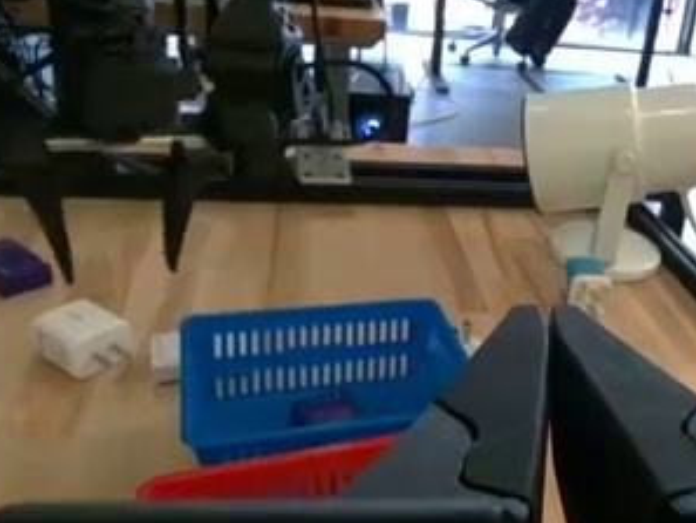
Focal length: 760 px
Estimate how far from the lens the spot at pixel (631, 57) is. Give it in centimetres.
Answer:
410.2
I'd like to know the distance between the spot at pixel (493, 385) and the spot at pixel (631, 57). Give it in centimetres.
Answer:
448.8
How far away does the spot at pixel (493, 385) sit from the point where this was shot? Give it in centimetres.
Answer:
7.8
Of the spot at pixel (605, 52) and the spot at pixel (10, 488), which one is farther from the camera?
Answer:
spot at pixel (605, 52)
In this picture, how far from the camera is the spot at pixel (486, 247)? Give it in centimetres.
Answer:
68.7
